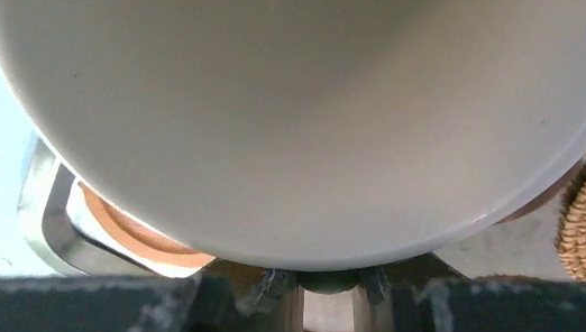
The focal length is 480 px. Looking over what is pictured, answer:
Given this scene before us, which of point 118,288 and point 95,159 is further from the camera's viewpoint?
point 95,159

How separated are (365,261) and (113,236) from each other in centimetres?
19.8

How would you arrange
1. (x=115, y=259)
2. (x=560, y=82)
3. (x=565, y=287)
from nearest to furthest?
(x=565, y=287) → (x=560, y=82) → (x=115, y=259)

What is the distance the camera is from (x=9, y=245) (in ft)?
0.922

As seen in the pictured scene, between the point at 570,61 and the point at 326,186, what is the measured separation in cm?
4.7

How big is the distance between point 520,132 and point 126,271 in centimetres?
24.0

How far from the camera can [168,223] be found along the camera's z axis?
8.7 centimetres

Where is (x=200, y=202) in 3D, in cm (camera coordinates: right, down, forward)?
(-1.6, 0.6, 8.8)

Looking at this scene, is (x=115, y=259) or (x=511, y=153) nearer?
(x=511, y=153)

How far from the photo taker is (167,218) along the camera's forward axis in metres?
0.087

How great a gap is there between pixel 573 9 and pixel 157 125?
0.075 m

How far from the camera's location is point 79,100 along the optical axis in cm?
8.8

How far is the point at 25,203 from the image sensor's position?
25.7 centimetres

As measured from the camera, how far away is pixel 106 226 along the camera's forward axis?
252 mm

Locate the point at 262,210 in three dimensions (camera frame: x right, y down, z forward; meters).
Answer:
(-0.005, 0.008, 0.087)

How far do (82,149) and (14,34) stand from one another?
0.023 meters

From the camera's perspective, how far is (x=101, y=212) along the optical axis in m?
0.249

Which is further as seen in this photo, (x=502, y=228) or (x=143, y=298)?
(x=502, y=228)

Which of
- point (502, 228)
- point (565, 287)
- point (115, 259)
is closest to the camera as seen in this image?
point (565, 287)

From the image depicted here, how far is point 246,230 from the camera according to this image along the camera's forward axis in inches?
3.40

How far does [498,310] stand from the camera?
33 millimetres

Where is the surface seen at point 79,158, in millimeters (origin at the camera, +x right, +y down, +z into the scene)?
(-37, -1, 87)
